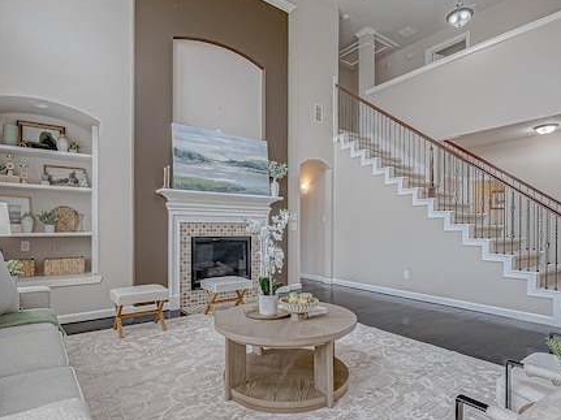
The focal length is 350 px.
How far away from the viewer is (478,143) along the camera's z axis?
6.73m

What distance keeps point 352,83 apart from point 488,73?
16.5 feet

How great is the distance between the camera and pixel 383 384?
8.31 feet

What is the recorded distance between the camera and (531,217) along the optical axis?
5.99m

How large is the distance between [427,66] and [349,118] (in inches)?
69.4

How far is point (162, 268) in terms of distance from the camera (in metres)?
4.83

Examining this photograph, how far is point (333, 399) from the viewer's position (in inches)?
87.9

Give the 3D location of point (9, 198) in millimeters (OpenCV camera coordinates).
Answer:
(-3272, -133, 4340)

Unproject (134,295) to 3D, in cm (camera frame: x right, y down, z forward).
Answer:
(-155, 92, 373)

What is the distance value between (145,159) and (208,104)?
4.49 feet

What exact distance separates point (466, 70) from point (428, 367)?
534 cm

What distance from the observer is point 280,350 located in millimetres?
2919

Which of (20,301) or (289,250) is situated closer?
(20,301)

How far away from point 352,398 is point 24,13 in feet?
17.0

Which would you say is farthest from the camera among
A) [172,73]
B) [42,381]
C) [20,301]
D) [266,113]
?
[266,113]

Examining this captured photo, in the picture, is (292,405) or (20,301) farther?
(20,301)

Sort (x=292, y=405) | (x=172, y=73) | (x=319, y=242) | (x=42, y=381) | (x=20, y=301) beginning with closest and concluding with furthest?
(x=42, y=381), (x=292, y=405), (x=20, y=301), (x=172, y=73), (x=319, y=242)

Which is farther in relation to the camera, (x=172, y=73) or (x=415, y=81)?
(x=415, y=81)

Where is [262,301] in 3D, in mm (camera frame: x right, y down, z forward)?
(-135, 693, 2635)

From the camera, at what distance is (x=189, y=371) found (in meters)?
2.79

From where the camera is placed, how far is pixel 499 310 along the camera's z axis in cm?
450

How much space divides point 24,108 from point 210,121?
2.31 metres

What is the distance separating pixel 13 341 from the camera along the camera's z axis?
2.03m
